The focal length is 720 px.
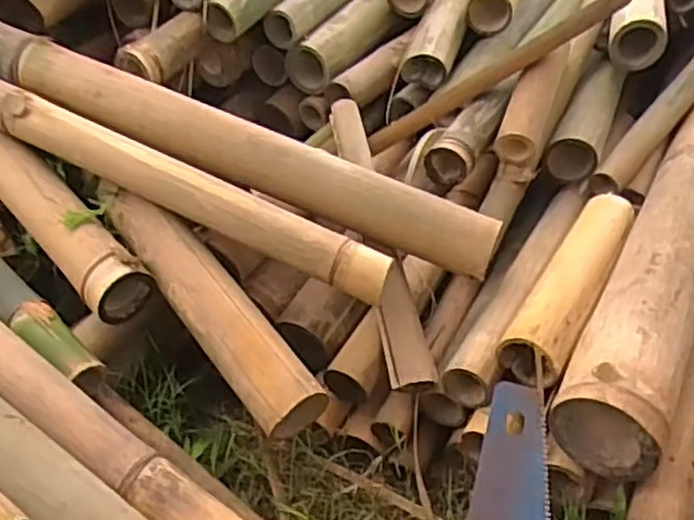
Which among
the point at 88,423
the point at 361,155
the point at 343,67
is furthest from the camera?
the point at 343,67

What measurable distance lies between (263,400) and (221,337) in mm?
79

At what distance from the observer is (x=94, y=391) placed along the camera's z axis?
67.9 cm

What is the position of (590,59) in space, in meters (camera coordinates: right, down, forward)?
(0.323, -0.265, 0.998)

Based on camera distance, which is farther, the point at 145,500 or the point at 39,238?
the point at 39,238

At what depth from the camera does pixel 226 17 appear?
899 mm

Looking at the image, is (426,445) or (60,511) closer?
(60,511)

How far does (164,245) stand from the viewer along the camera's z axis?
730mm

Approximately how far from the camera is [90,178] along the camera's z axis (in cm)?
80.6

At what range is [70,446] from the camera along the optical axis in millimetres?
573

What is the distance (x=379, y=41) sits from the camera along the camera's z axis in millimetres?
1028

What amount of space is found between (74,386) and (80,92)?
12.83 inches

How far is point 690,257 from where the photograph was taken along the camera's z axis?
71.9cm

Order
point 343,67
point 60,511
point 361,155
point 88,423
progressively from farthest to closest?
point 343,67 → point 361,155 → point 88,423 → point 60,511

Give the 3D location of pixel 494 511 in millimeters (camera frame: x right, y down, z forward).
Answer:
(103, 177, 501)

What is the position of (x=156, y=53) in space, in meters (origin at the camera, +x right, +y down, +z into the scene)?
(-0.223, -0.240, 0.854)

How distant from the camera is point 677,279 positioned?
691 millimetres

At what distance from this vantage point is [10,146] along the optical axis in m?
0.770

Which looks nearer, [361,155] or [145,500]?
[145,500]

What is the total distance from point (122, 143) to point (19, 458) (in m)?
0.343

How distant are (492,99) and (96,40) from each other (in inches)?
22.25

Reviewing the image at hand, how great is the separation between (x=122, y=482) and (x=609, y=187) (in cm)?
63.4

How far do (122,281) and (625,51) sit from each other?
69.1 centimetres
